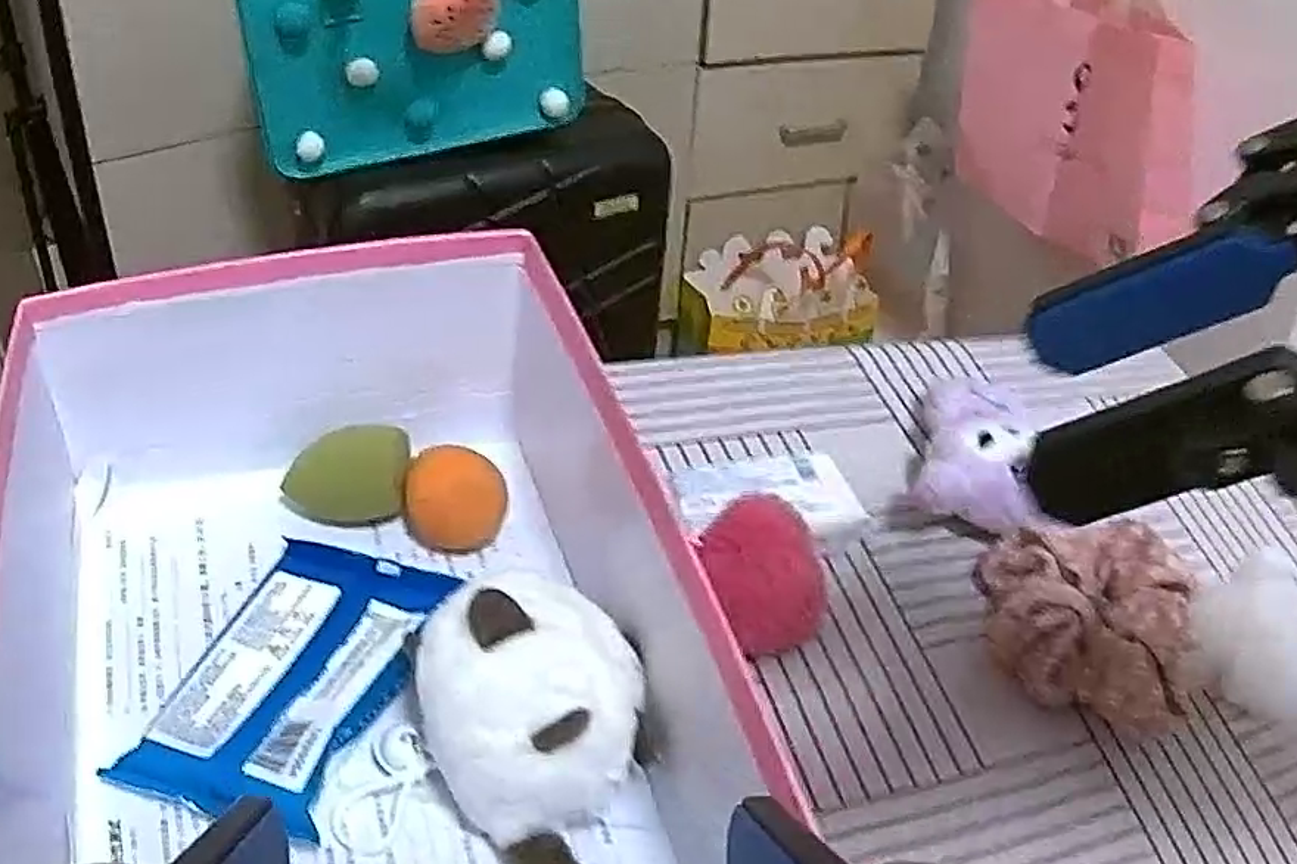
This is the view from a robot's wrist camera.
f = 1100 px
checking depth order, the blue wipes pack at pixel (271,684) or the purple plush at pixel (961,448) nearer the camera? The blue wipes pack is closer.
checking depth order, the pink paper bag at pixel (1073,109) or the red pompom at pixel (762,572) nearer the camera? The red pompom is closer.
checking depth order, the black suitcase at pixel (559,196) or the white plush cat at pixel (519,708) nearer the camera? The white plush cat is closer.
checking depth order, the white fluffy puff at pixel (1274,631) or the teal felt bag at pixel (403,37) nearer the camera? The white fluffy puff is closer.
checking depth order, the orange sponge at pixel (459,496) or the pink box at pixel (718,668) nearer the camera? The pink box is closer.
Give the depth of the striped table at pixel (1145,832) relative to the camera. 34.7 centimeters, roughly.
